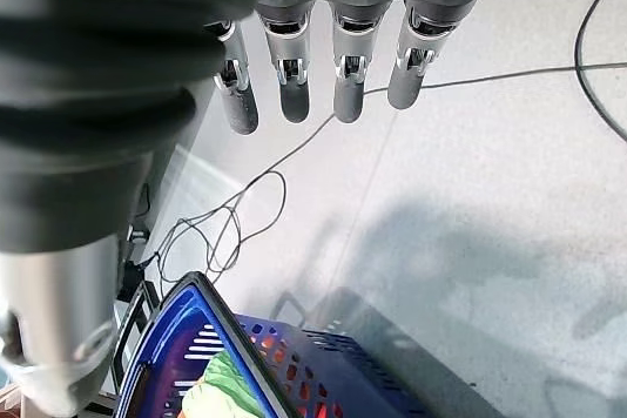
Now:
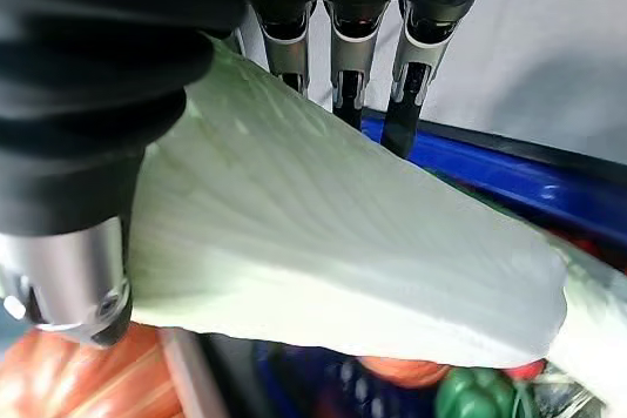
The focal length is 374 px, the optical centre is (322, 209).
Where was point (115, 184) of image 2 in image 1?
on the gripper
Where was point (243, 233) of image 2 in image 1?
out of view
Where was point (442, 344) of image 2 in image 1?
out of view
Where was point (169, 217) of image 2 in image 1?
out of view
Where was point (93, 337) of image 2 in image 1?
on the gripper
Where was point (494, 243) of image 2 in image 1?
out of view
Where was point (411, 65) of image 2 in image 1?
on the gripper
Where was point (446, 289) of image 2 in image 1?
out of view
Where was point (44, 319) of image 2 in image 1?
on the gripper
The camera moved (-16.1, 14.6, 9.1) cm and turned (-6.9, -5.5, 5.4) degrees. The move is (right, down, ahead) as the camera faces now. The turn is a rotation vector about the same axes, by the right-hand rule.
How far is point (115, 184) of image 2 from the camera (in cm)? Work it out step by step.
Same point in image 1: it moves with the camera, so can't triangulate
Estimated depth: about 6.7 cm
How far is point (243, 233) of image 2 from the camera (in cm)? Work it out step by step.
Same point in image 1: out of view, so can't triangulate
Estimated depth: about 9.4 cm
